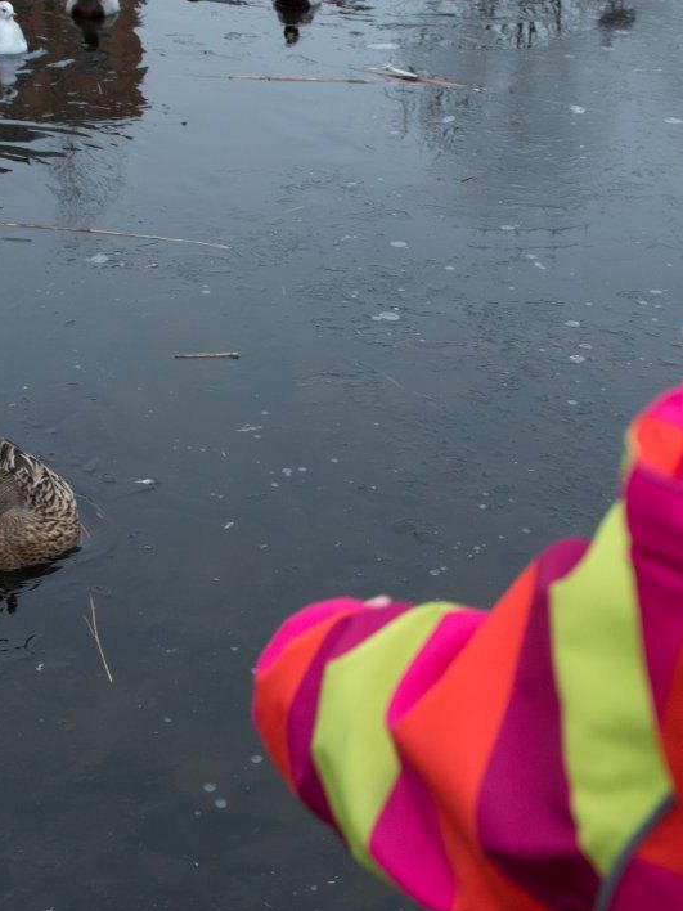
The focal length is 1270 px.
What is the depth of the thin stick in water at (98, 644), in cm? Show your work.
Edges: (88, 596), (109, 684)
Physical size ≈ 29.5 cm
Size in the image = √((109 − 88)² + (684 − 596)²) = 90 px
Depth = focal length × physical size / size in the image = 1270 × 29.5 / 90 = 416.3 cm
